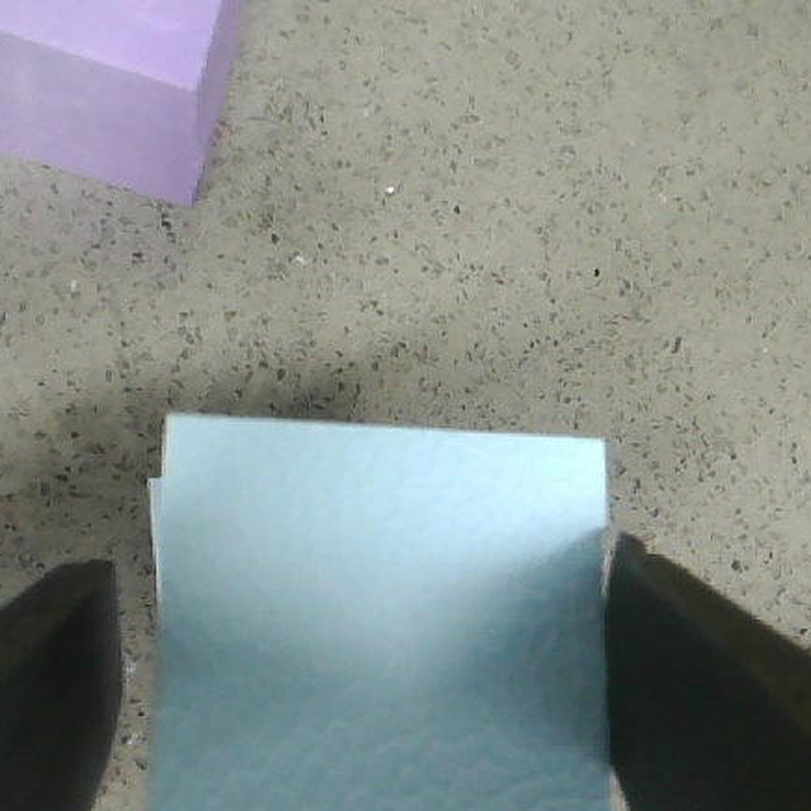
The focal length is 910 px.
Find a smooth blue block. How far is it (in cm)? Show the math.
Pixel: (382, 720)
Endpoints: (160, 654), (603, 654)
Apparent span = 603 − 160 = 443 px
Real span ≈ 5.3 cm
Distance from the camera = focal length × real span / apparent span = 910 × 5.3 / 443 = 10.9 cm
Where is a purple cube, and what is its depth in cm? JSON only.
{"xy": [95, 88], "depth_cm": 20.1}
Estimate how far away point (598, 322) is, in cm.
27.0
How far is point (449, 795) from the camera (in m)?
0.107
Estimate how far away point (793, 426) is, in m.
0.276
